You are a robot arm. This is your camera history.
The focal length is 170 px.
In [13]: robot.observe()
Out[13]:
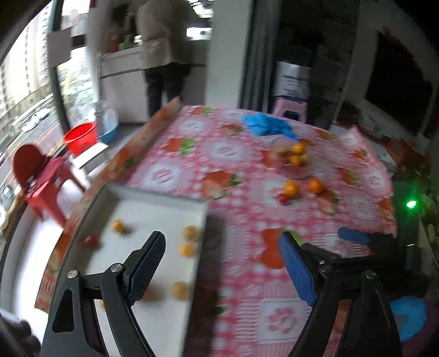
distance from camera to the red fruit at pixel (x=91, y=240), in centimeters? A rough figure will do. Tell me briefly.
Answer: About 21 cm from the camera.
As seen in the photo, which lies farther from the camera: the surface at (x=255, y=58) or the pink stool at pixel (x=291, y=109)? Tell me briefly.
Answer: I think the pink stool at pixel (x=291, y=109).
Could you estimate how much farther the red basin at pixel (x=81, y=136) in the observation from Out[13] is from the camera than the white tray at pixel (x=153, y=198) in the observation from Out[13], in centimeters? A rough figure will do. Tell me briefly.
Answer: It's 69 cm deeper.
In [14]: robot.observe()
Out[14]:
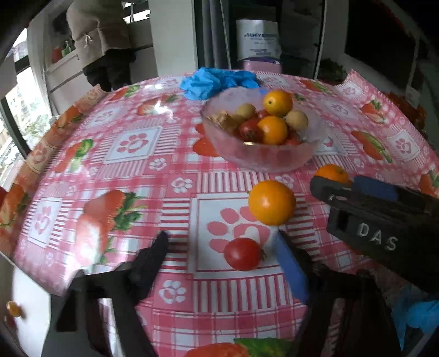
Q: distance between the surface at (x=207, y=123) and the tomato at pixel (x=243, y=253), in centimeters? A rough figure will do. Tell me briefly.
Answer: My estimate is 10 cm.
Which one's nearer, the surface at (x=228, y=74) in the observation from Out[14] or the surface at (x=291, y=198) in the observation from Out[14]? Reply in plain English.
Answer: Going with the surface at (x=291, y=198) in the observation from Out[14].
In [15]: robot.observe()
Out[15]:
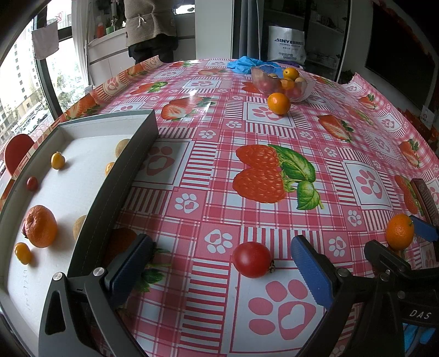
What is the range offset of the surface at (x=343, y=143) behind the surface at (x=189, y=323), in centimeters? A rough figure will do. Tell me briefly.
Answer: Just about 12 cm.
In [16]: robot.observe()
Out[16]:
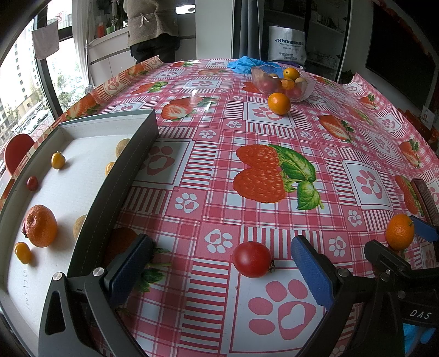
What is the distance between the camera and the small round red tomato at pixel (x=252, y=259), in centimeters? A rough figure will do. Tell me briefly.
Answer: Its depth is about 9 cm.
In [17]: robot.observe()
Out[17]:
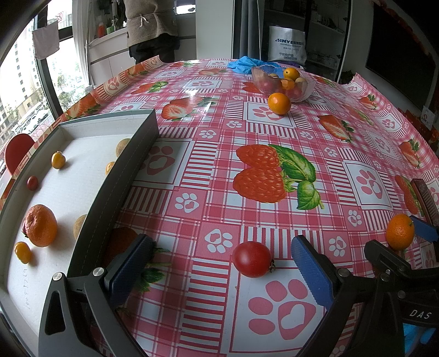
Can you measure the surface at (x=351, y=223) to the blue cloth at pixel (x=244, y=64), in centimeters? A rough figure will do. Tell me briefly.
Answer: Close to 46 cm.
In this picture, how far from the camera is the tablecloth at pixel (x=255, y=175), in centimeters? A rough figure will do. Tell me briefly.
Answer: Roughly 15 cm.
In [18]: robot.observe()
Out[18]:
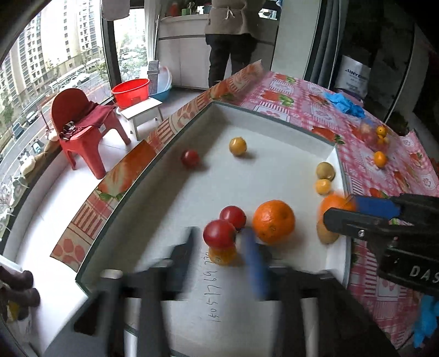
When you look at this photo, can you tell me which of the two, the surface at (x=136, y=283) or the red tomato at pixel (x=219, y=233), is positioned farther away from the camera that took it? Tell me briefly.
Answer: Farther: the red tomato at pixel (x=219, y=233)
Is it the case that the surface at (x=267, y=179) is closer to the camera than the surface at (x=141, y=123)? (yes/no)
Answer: yes
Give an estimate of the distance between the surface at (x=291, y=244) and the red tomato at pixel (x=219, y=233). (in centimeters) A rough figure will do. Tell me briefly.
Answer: That's roughly 9 cm.
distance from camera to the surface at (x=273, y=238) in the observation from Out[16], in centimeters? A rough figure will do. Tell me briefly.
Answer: Estimated at 12 cm.
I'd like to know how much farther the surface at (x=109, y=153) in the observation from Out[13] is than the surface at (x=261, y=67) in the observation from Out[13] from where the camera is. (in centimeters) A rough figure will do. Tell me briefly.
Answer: Just about 27 cm.
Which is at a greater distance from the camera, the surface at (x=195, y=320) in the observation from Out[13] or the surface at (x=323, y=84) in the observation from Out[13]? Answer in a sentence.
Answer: The surface at (x=323, y=84) in the observation from Out[13] is further away.
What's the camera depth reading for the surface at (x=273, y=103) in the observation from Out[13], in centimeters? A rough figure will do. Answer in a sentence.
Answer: The surface at (x=273, y=103) in the observation from Out[13] sits about 126 cm away.
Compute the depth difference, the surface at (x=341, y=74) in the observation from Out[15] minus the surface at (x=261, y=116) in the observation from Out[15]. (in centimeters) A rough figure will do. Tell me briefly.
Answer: 95 cm.
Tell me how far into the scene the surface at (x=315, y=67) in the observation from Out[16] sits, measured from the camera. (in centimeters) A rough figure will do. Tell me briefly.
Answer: I'd estimate 117 cm.
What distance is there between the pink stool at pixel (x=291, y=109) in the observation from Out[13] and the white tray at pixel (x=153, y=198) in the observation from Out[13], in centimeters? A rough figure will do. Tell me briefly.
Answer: ~134 cm
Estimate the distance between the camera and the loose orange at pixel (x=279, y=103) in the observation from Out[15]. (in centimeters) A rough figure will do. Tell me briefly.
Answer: Estimated at 21 cm.
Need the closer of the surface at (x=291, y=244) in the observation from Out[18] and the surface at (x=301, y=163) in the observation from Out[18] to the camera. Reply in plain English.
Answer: The surface at (x=291, y=244) in the observation from Out[18], I think.
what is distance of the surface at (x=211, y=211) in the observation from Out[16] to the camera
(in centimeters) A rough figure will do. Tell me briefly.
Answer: About 13 cm.
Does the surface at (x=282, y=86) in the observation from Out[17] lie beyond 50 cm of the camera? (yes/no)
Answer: no
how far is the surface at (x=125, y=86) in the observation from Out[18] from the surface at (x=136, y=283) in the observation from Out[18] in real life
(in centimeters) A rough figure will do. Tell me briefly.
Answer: I'd say 164 cm.
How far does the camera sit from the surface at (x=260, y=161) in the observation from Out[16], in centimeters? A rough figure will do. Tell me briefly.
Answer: Maybe 17 cm.
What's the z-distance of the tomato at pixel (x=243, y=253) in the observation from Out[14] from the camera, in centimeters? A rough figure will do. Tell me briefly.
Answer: Roughly 10 cm from the viewpoint.
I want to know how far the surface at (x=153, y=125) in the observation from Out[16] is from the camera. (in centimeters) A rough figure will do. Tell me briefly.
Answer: Around 18 cm.
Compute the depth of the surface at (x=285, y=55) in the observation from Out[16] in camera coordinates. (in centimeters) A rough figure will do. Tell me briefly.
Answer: That's 93 cm.
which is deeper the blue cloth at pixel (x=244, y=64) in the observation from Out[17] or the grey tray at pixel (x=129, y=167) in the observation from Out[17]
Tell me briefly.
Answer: The blue cloth, by depth.
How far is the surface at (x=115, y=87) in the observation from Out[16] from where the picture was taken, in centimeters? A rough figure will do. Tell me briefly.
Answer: Around 32 cm.
